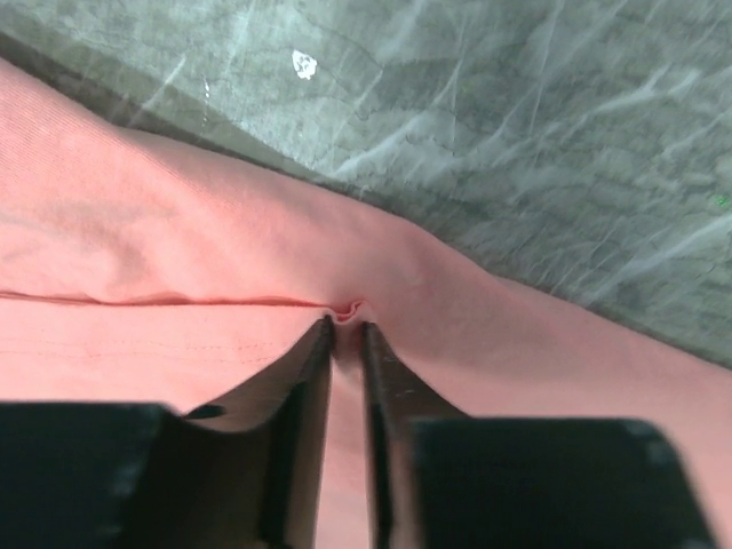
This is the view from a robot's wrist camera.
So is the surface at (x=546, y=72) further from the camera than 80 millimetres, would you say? Yes.
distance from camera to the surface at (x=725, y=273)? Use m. About 0.151 metres.
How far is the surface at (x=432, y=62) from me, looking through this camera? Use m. About 0.123 metres.
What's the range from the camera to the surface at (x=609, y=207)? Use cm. About 14.1 centimetres.
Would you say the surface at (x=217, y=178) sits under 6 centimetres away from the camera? No.
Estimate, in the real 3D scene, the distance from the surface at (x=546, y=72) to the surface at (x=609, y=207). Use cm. About 4.8 centimetres.
